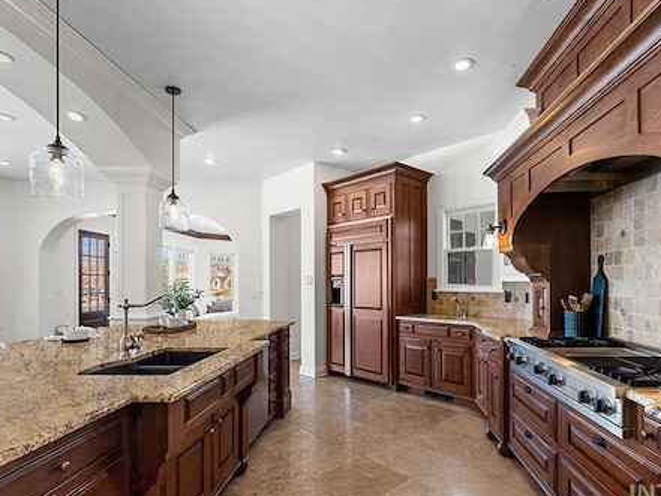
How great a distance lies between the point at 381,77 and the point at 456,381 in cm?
294

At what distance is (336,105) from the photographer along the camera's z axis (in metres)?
3.82

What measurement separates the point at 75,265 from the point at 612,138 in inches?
352

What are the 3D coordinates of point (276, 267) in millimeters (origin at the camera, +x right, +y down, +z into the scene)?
(-820, 326, 6631)

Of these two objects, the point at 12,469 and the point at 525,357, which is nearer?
the point at 12,469

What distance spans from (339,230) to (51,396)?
4142mm

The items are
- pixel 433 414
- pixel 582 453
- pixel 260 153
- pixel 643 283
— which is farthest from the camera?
pixel 260 153

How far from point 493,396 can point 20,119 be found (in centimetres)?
527

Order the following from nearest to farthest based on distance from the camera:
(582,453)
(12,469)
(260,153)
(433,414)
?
(12,469) → (582,453) → (433,414) → (260,153)

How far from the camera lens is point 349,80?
3.33 meters

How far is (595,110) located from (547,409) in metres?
1.60

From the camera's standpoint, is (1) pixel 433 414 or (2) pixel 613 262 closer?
(2) pixel 613 262

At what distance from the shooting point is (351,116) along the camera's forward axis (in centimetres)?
404

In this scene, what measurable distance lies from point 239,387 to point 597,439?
1.96 metres

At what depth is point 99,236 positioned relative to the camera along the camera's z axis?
9052 millimetres

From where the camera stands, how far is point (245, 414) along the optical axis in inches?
109

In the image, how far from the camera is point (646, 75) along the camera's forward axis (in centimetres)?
152

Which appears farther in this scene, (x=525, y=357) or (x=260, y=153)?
(x=260, y=153)

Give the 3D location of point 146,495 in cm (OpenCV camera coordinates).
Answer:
(-72, 98, 165)

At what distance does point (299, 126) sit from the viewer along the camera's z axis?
4366 mm

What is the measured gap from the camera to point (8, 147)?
5.50m

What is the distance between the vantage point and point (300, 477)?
2709 millimetres

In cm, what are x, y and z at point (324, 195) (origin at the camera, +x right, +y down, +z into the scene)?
(-5, -70, 571)
